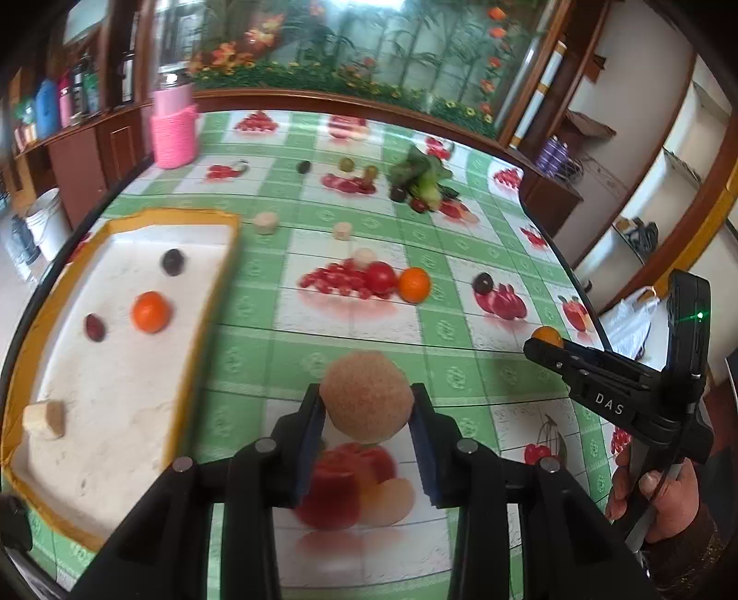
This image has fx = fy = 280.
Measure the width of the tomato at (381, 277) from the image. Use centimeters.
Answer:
3.0 cm
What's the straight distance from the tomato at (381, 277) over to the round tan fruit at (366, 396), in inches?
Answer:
6.9 in
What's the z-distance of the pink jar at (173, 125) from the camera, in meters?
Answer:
0.281 m
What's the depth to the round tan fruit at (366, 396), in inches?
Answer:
3.9 in
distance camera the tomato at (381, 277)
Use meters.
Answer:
0.263 m
